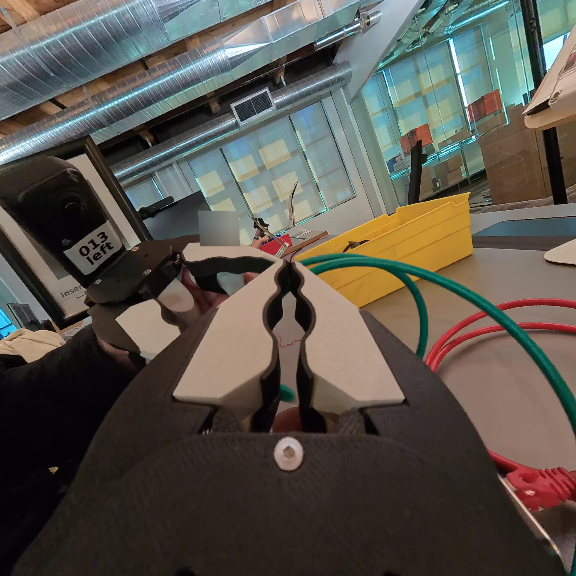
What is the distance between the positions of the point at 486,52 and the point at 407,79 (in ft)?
4.46

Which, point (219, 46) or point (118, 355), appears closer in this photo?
point (118, 355)

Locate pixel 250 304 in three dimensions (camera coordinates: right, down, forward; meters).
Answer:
(-0.015, 0.007, 0.098)

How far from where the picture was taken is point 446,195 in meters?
4.83

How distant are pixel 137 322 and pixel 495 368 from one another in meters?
0.28

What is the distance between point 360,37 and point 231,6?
7.987 ft

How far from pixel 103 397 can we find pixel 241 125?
4749 millimetres

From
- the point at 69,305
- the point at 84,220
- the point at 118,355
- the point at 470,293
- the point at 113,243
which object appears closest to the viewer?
the point at 470,293

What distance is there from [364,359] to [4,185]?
8.07 inches

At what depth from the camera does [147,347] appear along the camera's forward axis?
145mm

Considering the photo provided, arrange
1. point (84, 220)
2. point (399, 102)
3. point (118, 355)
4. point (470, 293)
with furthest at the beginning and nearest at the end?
point (399, 102), point (118, 355), point (84, 220), point (470, 293)

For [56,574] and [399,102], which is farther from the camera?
[399,102]

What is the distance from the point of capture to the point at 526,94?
3921 millimetres

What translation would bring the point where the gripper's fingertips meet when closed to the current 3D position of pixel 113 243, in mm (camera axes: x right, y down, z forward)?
(-145, -22, 48)

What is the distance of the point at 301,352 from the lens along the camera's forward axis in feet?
0.25

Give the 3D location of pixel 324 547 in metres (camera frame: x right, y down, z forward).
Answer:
(0.006, 0.041, 0.038)

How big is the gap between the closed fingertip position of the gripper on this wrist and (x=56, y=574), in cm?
13.4

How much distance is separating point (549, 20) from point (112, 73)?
20.576ft

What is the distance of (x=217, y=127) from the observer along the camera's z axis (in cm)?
403.7

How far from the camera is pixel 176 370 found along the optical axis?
71 millimetres

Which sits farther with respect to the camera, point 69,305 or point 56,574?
point 69,305

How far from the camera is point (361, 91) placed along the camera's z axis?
451.5 cm

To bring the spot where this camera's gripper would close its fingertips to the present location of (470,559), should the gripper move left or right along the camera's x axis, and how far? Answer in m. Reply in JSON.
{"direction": "right", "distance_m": 0.028}

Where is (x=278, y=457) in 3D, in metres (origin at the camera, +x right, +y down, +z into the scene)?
(-0.002, 0.035, 0.050)

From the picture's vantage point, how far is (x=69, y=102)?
9.367ft

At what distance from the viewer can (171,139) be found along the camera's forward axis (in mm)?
3989

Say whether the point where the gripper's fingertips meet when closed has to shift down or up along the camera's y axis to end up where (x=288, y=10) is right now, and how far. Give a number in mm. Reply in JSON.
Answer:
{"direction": "up", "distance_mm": 3074}
